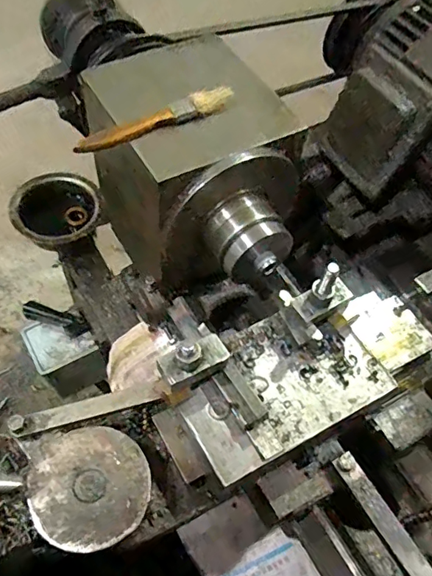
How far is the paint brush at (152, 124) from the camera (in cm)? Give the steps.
Edge pixels: (73, 147), (234, 93)
True size parallel to the image plane ~ 15.0 cm
Size in the image = sqrt((234 - 73)**2 + (147 - 93)**2) = 170 px
Focal length ~ 490 px
Distance from the camera = focal length * true size / size in the image = 490 * 15.0 / 170 = 43.2 cm
